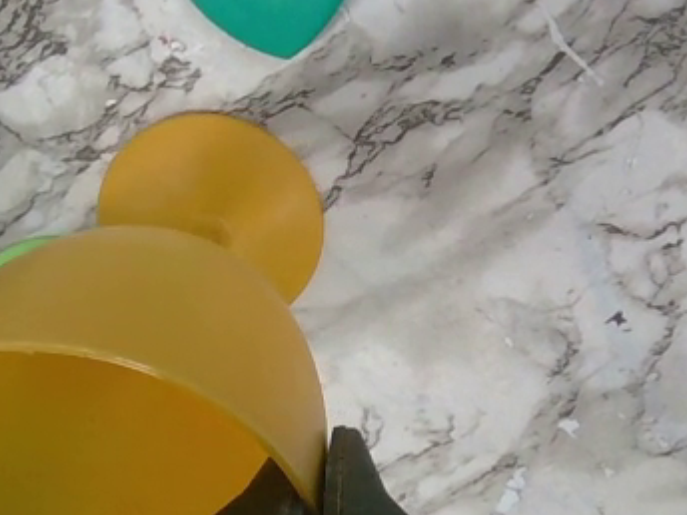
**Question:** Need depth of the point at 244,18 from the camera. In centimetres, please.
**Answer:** The point at 244,18 sits about 22.5 cm away.

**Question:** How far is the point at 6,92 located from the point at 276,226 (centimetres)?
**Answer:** My estimate is 9.6 cm.

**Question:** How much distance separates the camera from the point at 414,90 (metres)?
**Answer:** 0.250 m from the camera.

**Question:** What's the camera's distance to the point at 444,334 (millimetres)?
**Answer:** It's roughly 280 mm from the lens.

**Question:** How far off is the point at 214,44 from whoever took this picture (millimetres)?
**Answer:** It's roughly 249 mm from the lens.

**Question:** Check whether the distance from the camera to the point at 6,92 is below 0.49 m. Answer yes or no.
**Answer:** yes

